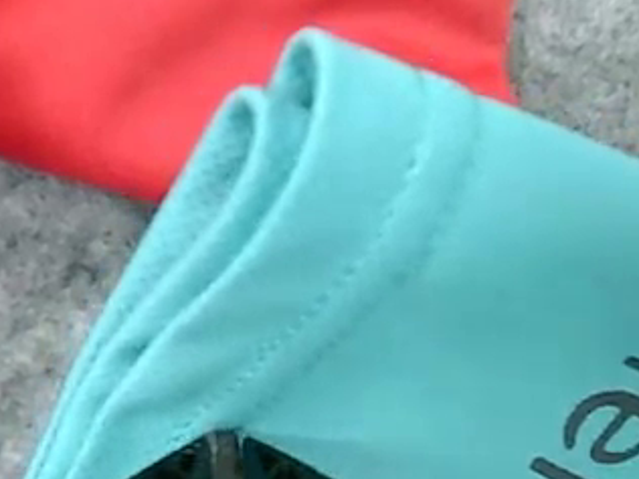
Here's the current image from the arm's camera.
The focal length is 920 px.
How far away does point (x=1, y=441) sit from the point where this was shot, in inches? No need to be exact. 5 in.
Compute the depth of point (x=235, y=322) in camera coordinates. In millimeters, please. 120 mm.
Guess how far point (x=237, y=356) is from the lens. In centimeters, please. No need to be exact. 12 cm.
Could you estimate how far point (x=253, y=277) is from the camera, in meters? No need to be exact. 0.12 m.
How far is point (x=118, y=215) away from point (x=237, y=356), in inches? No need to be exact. 1 in.
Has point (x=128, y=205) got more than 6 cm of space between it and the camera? Yep.
